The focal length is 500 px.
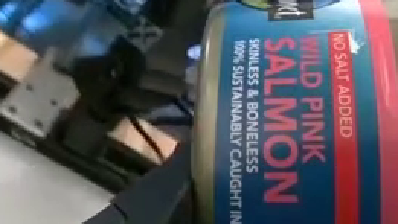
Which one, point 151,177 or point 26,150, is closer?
point 151,177

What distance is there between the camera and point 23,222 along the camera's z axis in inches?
17.90

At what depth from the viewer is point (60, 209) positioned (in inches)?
19.42

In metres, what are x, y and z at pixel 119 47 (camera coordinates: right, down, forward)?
(-0.078, -0.065, 0.504)

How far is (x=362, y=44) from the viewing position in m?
0.087

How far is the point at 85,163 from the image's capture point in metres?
0.548

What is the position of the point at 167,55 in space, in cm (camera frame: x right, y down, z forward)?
(-3.0, -5.6, 49.5)

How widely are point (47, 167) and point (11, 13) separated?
1.912 meters

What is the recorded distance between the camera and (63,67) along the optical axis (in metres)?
0.656

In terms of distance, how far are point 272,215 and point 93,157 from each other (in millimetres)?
490

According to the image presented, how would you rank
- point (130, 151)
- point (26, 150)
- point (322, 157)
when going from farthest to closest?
point (130, 151) → point (26, 150) → point (322, 157)

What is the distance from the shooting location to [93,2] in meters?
2.717

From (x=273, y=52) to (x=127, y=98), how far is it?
0.417 m

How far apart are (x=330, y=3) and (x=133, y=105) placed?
0.422 metres

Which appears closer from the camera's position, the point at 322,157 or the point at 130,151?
the point at 322,157

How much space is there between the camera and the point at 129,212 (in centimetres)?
7.4

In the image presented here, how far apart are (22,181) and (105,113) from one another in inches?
4.00

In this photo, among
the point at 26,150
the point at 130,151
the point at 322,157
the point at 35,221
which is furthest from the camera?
the point at 130,151

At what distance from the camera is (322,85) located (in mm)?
85

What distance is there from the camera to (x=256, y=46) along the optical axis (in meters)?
0.092

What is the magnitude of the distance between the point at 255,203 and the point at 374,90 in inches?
1.10

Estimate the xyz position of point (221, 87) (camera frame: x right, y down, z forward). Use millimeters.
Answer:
(4, -4, 89)

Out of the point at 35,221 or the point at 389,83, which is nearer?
the point at 389,83
